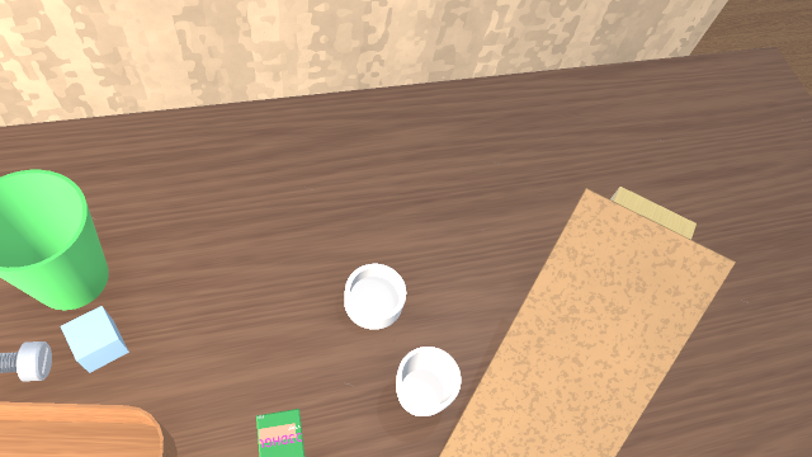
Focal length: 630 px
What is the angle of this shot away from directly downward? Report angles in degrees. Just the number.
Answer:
30
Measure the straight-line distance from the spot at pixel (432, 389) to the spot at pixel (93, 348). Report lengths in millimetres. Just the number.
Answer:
273
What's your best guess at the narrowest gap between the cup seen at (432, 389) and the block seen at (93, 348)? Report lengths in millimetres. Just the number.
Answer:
221
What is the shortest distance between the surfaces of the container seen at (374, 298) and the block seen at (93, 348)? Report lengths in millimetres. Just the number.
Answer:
183
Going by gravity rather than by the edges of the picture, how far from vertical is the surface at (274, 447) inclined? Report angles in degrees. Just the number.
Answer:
90
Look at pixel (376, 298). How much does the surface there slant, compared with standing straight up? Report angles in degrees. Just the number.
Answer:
90
